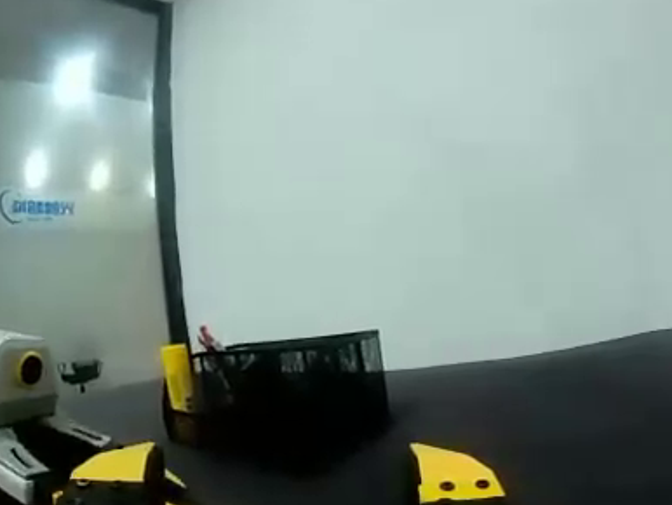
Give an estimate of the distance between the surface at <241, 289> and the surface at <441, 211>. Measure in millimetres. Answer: About 547 millimetres.
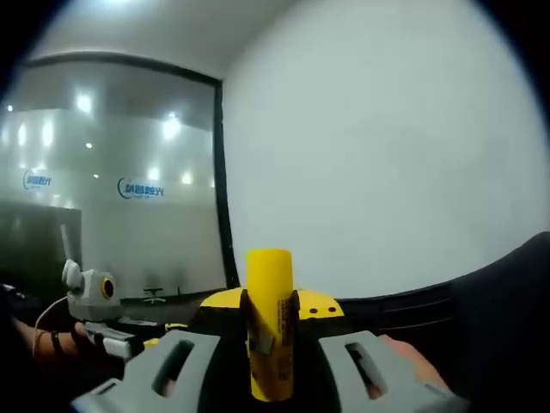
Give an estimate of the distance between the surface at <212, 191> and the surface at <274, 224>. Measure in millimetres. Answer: About 449 millimetres.
